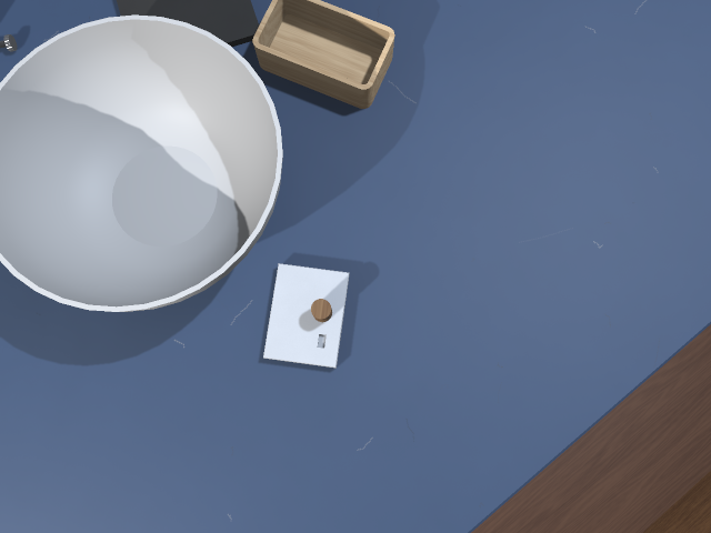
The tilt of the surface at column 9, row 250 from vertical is 8 deg.
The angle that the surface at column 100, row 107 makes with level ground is 52 deg.
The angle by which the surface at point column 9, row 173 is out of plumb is 18 deg.
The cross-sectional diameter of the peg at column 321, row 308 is 1.3 centimeters.
